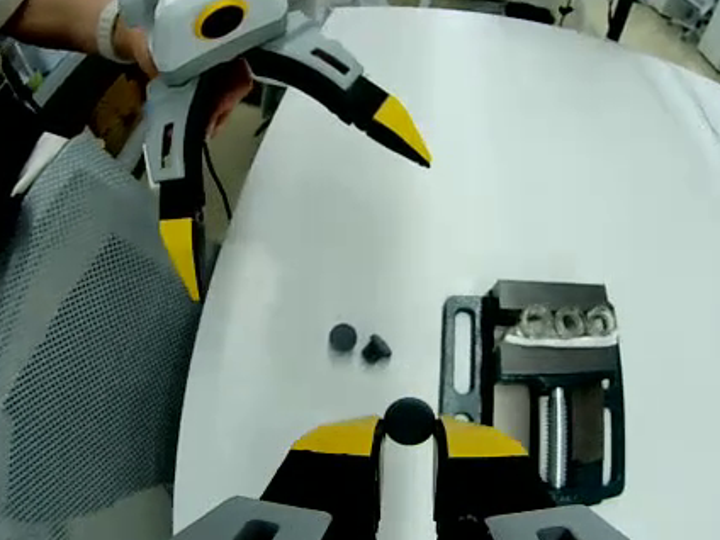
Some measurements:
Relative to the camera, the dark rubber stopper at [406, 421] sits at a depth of 12 centimeters.
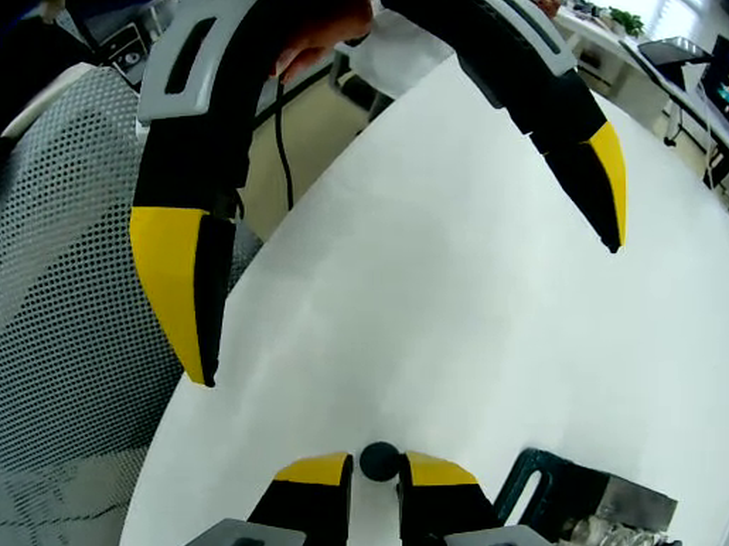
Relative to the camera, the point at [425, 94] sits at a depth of 24 centimeters.
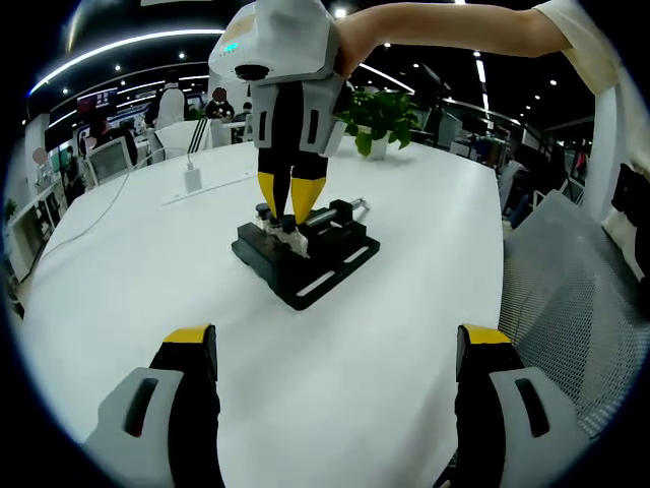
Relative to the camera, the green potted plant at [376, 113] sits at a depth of 65 centimeters.
